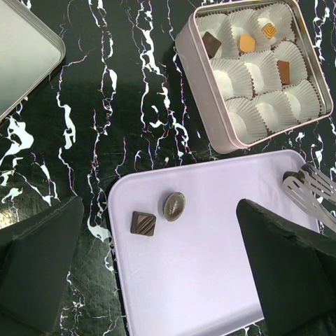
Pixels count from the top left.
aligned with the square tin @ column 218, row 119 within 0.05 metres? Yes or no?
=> no
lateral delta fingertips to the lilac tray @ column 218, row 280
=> right: 0.075 metres
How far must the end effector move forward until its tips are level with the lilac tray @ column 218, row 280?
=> 0.041 metres
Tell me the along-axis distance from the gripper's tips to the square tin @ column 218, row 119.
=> 0.190 metres
